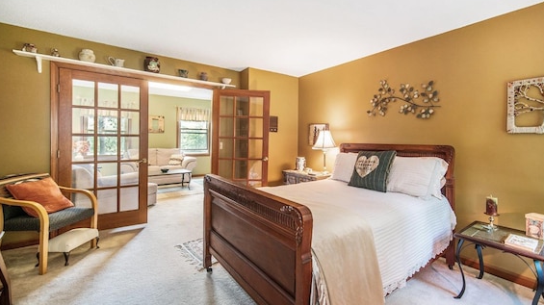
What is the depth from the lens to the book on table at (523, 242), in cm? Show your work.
Opposite edges: (506, 238), (538, 246)
True size parallel to the image plane ≈ 24.0 cm
Apparent size = √((538 − 506)² + (246 − 238)²) = 33 px
Focal length ≈ 240 px
Depth = focal length × true size ÷ apparent size = 240 × 24.0 ÷ 33 = 174.5 cm
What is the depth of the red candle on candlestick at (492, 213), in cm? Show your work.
Opposite edges: (492, 195), (490, 230)
True size parallel to the image plane ≈ 29.2 cm
Apparent size = √((492 − 490)² + (230 − 195)²) = 35 px
Depth = focal length × true size ÷ apparent size = 240 × 29.2 ÷ 35 = 200.2 cm
